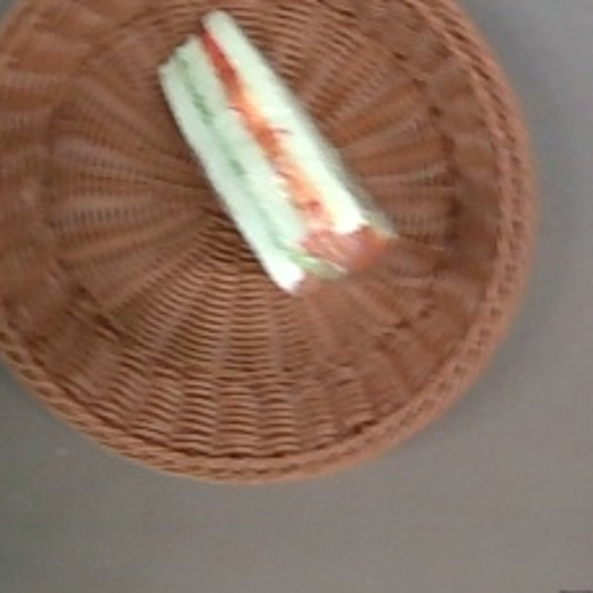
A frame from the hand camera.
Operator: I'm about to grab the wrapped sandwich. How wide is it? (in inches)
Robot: Approximately 2.1 inches.
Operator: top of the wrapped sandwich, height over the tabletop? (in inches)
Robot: Approximately 5.3 inches.
